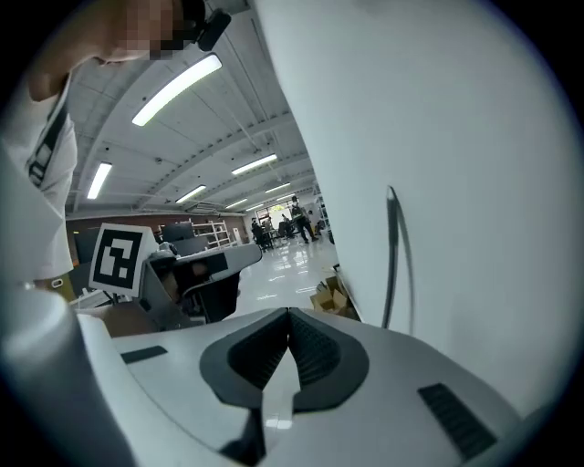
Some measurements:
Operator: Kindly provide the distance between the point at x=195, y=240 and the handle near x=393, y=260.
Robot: 257 cm
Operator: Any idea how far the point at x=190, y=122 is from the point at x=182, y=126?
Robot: 15 cm
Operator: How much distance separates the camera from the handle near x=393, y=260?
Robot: 28 cm
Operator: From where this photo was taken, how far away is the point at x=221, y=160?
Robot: 308 cm
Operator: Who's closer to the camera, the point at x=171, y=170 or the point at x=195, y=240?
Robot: The point at x=195, y=240
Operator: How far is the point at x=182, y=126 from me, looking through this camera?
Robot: 163 cm
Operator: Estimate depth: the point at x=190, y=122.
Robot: 164 cm
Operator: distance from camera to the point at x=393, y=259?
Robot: 28 cm
